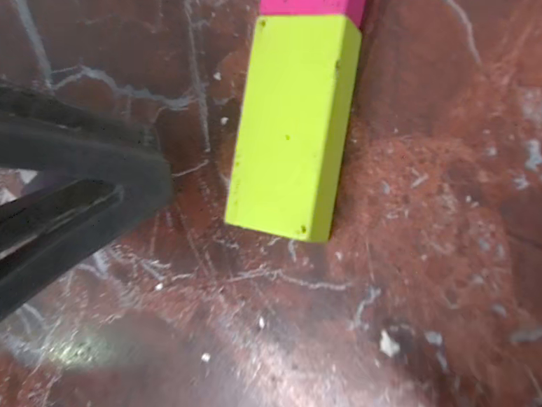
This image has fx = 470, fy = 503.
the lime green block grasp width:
1.2 inches
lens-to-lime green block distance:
5.3 inches
